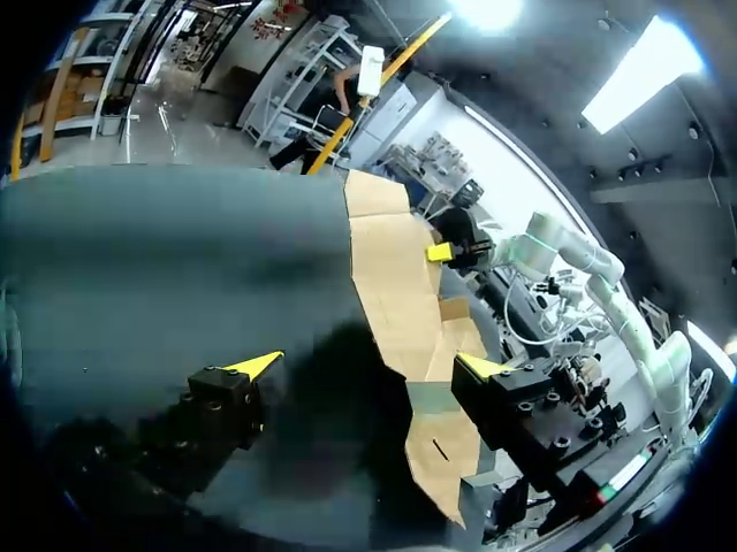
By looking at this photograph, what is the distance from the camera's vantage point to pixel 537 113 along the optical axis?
272.9cm

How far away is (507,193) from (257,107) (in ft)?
14.64

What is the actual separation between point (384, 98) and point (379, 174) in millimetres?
1342

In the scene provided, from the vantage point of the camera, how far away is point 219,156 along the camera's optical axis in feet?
5.93

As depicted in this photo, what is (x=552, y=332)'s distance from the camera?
159.5 cm

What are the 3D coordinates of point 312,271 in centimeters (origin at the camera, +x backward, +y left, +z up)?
(-32.1, 7.8, -0.2)

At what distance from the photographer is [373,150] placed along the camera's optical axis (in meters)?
4.15

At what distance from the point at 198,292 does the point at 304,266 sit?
0.499 feet

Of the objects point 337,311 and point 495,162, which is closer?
point 337,311

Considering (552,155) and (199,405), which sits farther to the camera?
(552,155)

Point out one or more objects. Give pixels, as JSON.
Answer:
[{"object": "box", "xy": [397, 289]}]

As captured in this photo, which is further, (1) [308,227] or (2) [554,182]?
(2) [554,182]

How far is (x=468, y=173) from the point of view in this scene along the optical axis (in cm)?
424.8

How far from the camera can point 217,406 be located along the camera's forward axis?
57 millimetres

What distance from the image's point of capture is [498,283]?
137.3 cm

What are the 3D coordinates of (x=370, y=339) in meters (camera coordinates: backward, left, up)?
(-0.296, 0.000, -0.087)

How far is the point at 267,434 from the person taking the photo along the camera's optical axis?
142mm

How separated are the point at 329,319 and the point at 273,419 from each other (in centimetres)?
14.1
